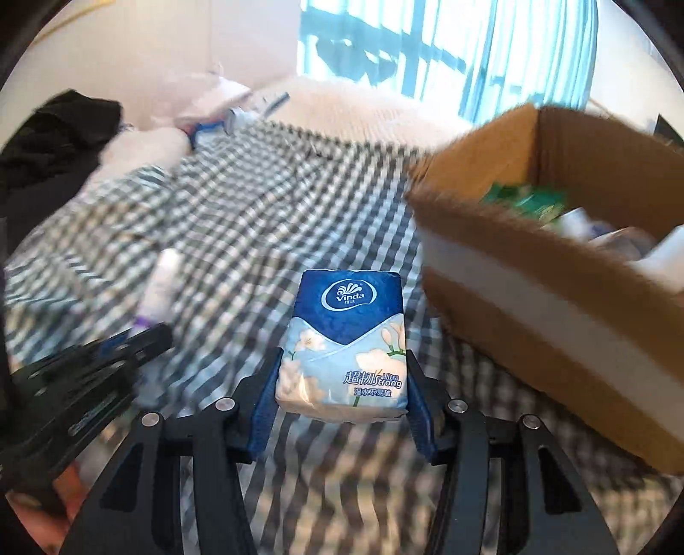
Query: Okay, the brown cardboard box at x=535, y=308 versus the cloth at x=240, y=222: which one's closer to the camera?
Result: The brown cardboard box
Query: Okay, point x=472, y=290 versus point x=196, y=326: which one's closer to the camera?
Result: Point x=472, y=290
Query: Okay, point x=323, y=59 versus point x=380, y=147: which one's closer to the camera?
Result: Point x=380, y=147
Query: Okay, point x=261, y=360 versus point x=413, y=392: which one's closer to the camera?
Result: Point x=413, y=392
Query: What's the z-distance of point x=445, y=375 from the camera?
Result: 17.5 centimeters
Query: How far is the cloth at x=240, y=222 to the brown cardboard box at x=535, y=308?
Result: 27.9 centimeters
